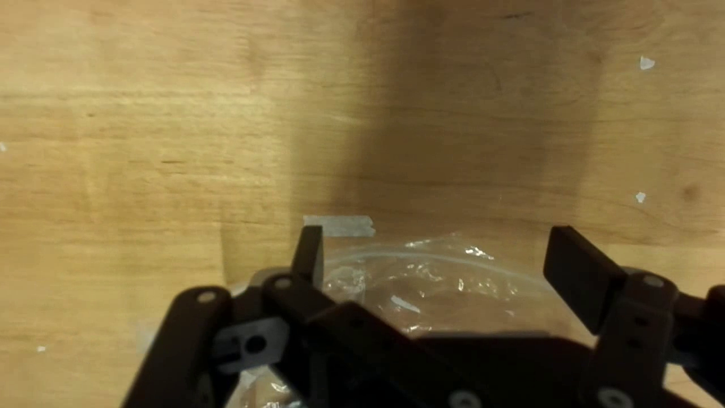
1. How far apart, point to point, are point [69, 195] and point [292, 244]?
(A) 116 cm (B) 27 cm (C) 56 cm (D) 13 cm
(D) 13 cm
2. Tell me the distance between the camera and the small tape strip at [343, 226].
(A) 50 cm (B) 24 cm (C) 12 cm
(B) 24 cm
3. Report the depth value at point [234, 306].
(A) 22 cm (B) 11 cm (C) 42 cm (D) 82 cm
(B) 11 cm
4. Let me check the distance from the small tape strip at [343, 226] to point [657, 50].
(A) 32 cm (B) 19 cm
(B) 19 cm
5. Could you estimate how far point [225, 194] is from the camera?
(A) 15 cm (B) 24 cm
(B) 24 cm
